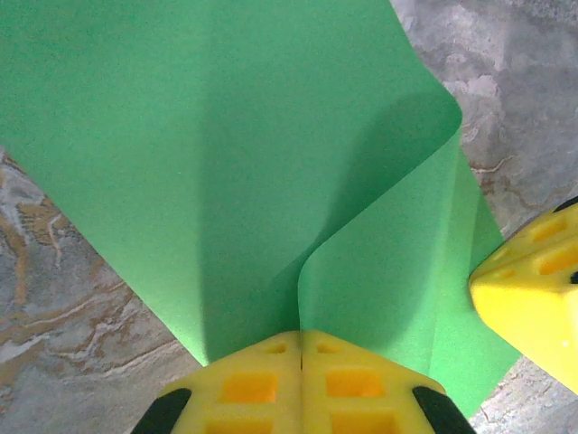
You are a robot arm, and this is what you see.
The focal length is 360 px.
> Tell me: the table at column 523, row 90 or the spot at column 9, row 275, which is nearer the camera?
The spot at column 9, row 275
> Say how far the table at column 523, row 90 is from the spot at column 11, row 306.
15.7 centimeters
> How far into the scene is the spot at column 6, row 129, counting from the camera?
6.8 centimeters
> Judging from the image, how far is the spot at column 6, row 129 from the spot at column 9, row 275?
2.8 centimeters
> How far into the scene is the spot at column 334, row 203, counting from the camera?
9.6 centimeters
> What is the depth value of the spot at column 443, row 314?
11.4 centimeters
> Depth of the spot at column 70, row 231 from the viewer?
7.3 centimeters
